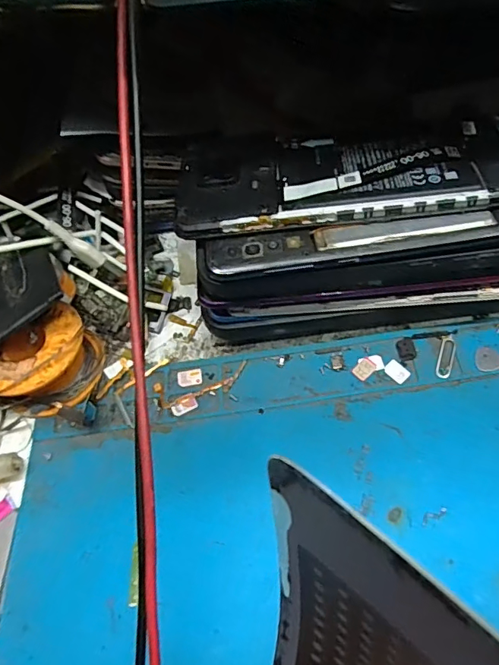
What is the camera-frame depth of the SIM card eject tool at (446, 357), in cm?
25.6
